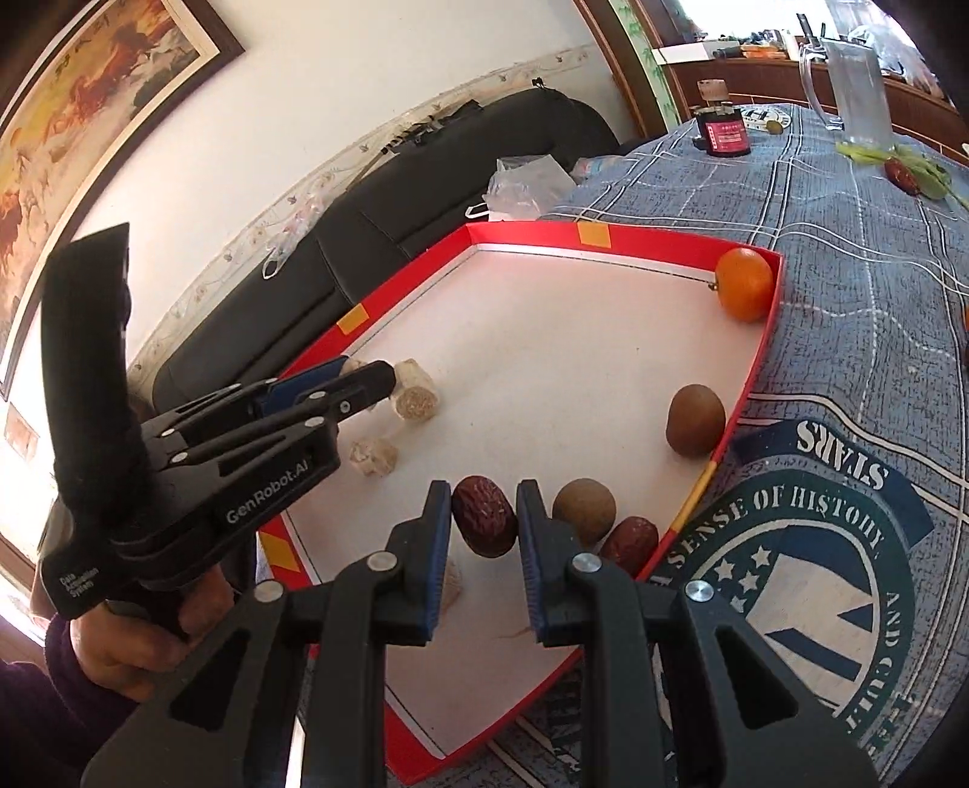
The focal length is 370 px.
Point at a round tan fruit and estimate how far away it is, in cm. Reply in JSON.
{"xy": [585, 505], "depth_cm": 11.3}
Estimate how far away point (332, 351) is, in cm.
26.7
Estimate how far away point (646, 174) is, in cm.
29.8
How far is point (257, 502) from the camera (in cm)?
8.8
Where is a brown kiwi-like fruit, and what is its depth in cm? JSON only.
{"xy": [696, 419], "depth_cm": 11.2}
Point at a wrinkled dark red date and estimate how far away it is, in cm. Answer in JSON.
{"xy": [484, 524], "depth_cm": 10.8}
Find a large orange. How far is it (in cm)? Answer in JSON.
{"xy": [742, 283], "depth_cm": 13.1}
